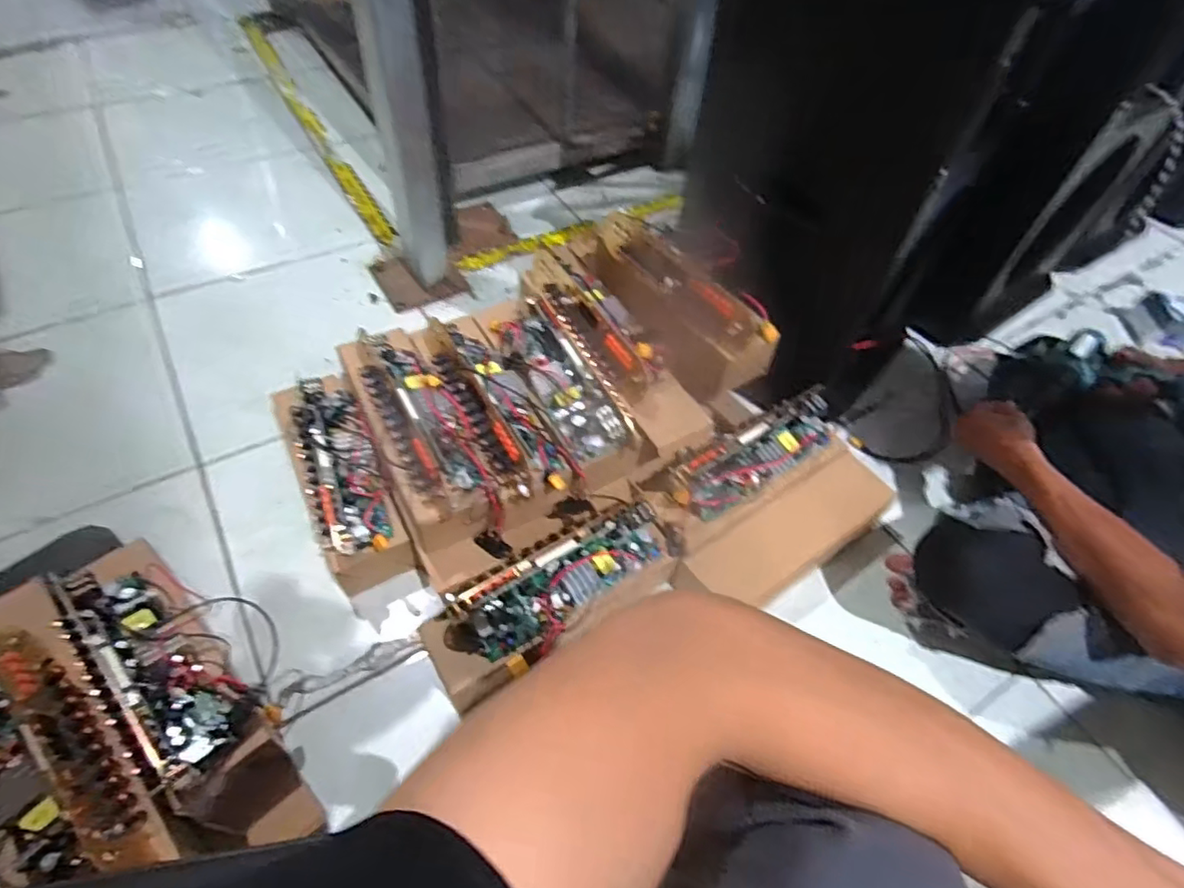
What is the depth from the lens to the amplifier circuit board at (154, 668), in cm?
61.2
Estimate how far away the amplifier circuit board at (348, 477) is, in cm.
77.5
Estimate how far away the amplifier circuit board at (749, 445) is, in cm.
81.2
